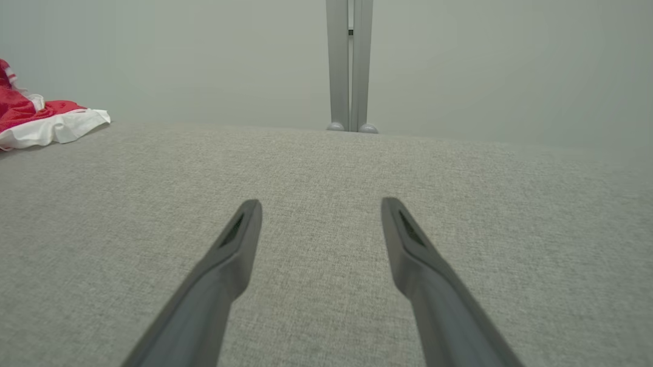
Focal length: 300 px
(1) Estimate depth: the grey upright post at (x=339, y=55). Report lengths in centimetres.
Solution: 55.8 cm
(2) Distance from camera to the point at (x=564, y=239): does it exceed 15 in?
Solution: no
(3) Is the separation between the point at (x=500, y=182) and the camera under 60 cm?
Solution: yes
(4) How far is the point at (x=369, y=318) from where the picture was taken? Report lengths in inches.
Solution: 5.7 in
